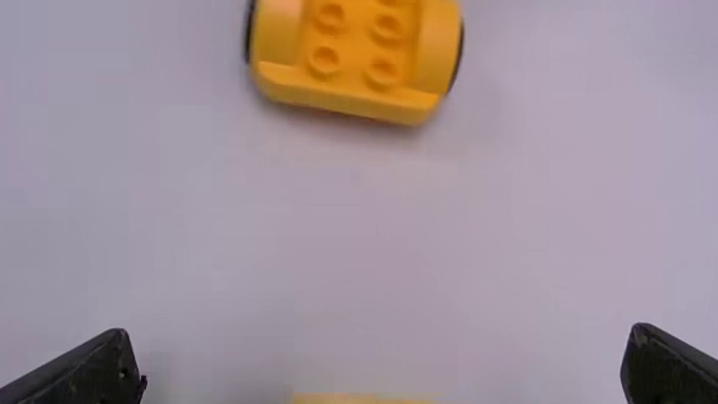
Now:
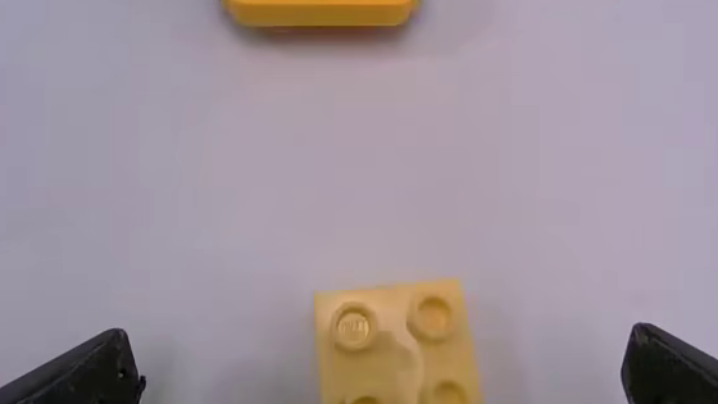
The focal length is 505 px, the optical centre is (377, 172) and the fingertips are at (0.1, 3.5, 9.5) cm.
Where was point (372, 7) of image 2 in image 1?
[396, 106]
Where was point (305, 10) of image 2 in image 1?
[332, 98]
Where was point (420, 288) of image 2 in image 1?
out of view
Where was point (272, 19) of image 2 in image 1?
[298, 100]
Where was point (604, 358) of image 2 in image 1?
out of view
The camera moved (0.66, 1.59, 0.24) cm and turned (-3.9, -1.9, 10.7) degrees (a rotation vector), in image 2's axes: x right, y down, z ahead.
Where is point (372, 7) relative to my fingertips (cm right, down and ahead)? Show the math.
Match in image 1: (396, 106)
Lens distortion: small
With the camera's turn undone = (396, 106) rotated by (3.9, 1.9, -10.7) degrees = (397, 67)
Disparity in y = 67 - 7 = 60 px
Pixels from centre = 67 - 172 = -105 px
Depth = (focal length × move down - pixels from centre × move ahead) / disparity = (505 × 1.59 - (-105) × 0.24) / 60 = (802.95 - (-25.2)) / 60 = 828.15 / 60 = 13.8 cm
Right of the camera = (x - centre x) × depth / focal length = (372 - 377) × 13.8 / 505 = -0.1 cm
Down from the camera = (y - centre y) × depth / focal length = (7 - 172) × 13.8 / 505 = -4.5 cm
From the fingertips = (right, down, depth) - fingertips = (-0.1, -4.5, 13.8) - (0.1, 3.5, 9.5) = (-0.2, -8.0, 4.3) cm
Would closing now pinch that exact spot? no
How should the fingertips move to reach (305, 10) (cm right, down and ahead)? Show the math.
Match in image 1: (332, 98)
Lens distortion: small
With the camera's turn undone = (332, 98) rotated by (3.9, 1.9, -10.7) degrees = (332, 71)
Disparity in y = 71 - 10 = 61 px
Pixels from centre = 71 - 172 = -101 px
Depth = (focal length × move down - pixels from centre × move ahead) / disparity = (505 × 1.59 - (-101) × 0.24) / 61 = (802.95 - (-24.24)) / 61 = 827.19 / 61 = 13.6 cm
Right of the camera = (x - centre x) × depth / focal length = (305 - 377) × 13.6 / 505 = -1.9 cm
Down from the camera = (y - centre y) × depth / focal length = (10 - 172) × 13.6 / 505 = -4.4 cm
From the fingertips = (right, down, depth) - fingertips = (-1.9, -4.4, 13.6) - (0.1, 3.5, 9.5) = (-2.0, -7.9, 4.1) cm
Would closing now pinch that exact spot? no
